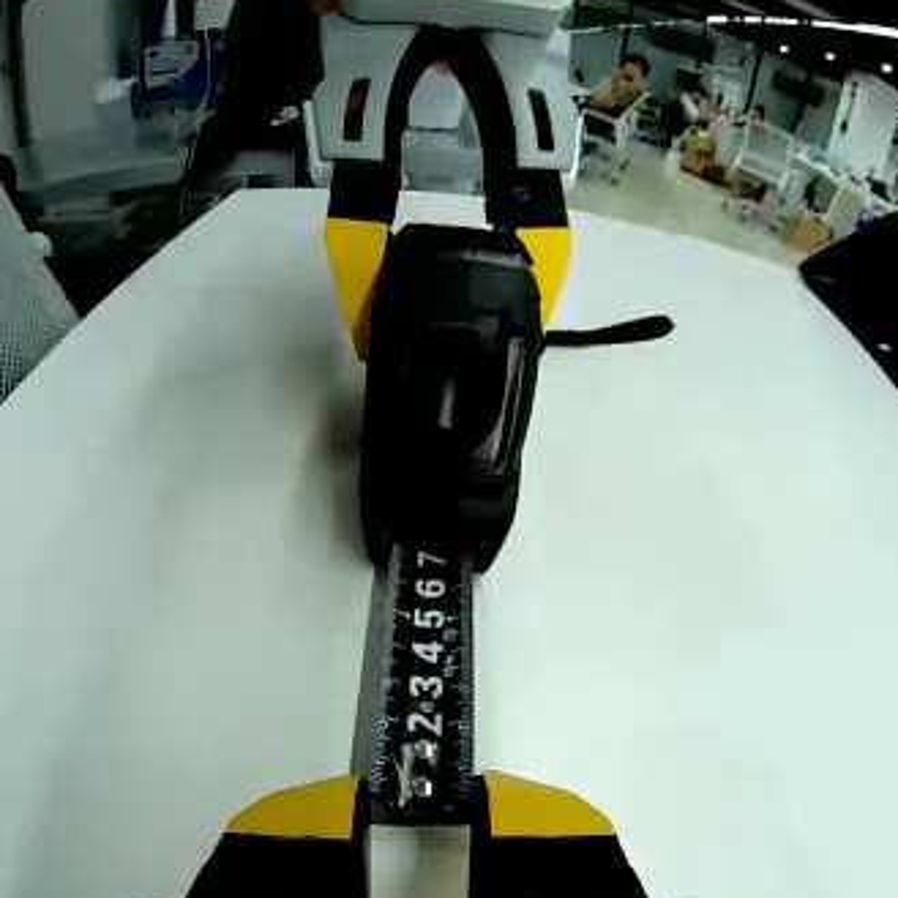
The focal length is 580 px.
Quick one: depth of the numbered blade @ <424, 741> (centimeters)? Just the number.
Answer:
12.2
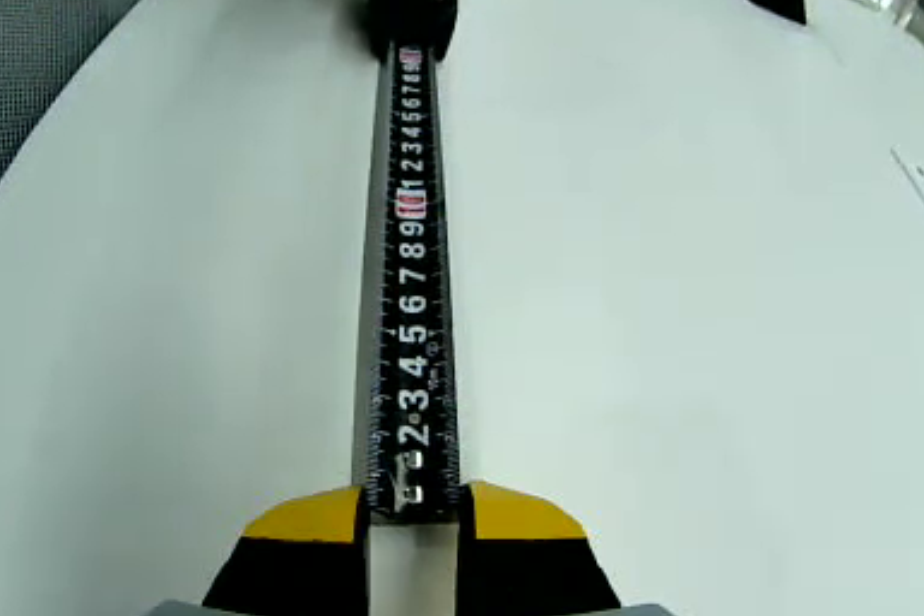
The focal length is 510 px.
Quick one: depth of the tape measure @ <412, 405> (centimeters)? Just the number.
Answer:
13.0
